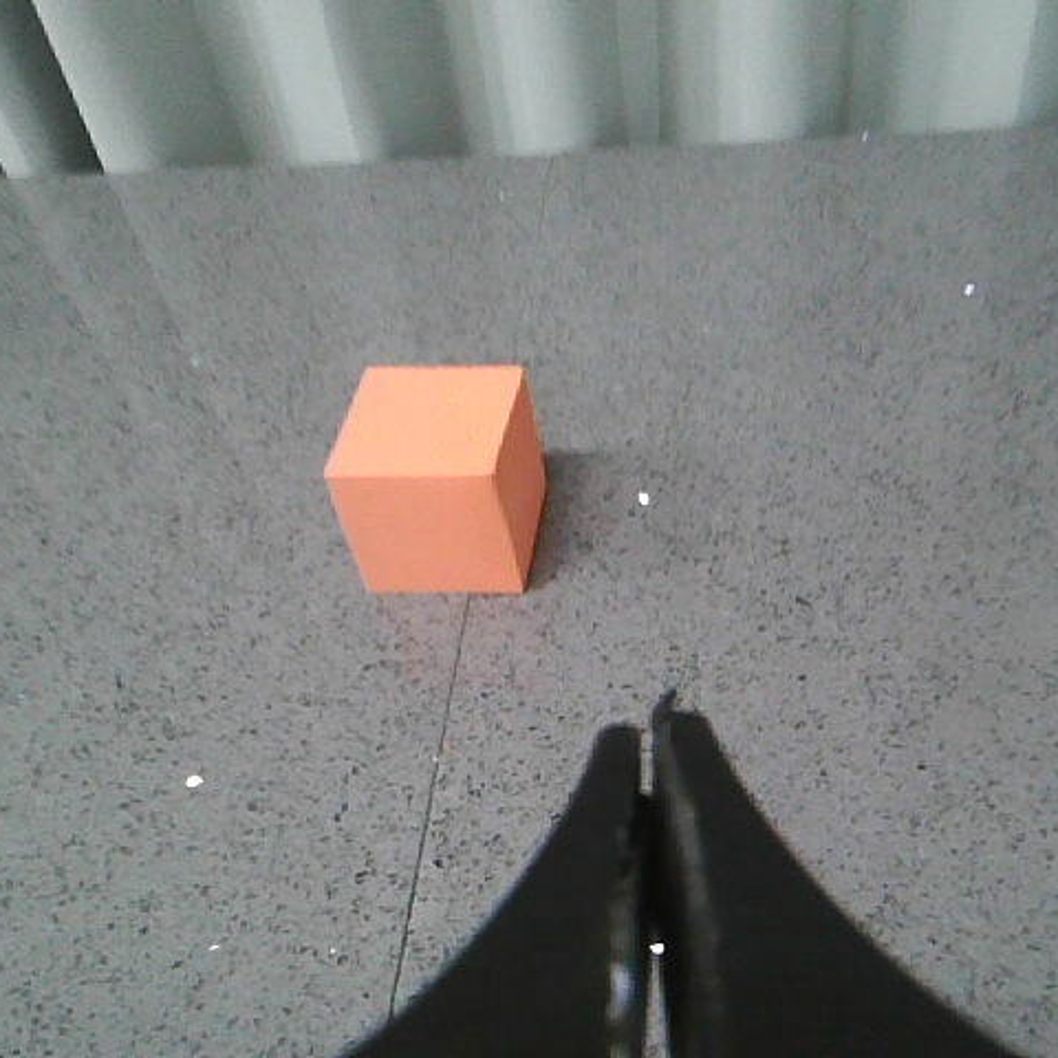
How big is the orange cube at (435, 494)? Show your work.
Real size ≈ 8.4 cm
Opposite edges: (435, 366), (435, 591)
Size in the image = 591 - 366 = 225 px
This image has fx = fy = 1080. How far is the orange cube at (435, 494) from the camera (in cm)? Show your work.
Depth = focal length · real size / size in the image = 1080 · 8.4 / 225 = 40.3 cm
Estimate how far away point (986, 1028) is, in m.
0.290
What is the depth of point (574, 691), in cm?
37.4
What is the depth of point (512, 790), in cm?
34.8
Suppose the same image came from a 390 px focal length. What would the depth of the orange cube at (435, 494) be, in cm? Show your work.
Depth = focal length · real size / size in the image = 390 · 8.4 / 225 = 14.6 cm
